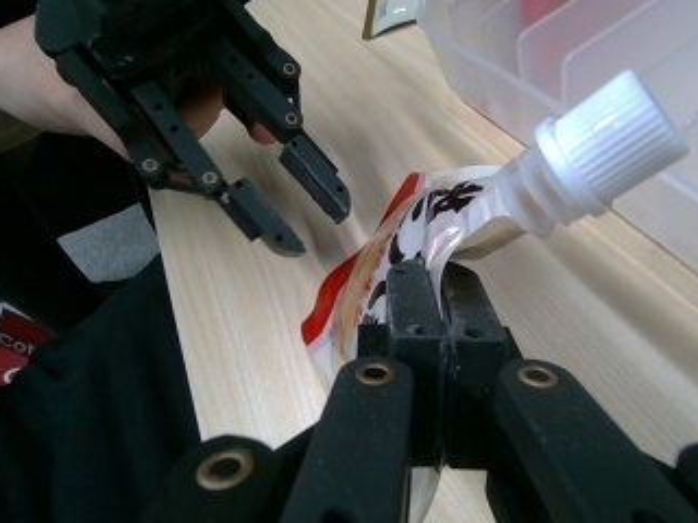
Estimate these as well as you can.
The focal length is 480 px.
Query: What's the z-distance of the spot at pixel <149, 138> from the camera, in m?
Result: about 0.198m
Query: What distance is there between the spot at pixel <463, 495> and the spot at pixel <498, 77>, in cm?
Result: about 16.3cm
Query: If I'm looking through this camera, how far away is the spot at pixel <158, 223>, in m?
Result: about 0.323m
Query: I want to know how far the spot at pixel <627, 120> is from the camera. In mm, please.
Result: about 69mm
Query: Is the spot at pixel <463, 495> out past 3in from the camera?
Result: yes
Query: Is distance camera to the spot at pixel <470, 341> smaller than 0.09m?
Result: yes
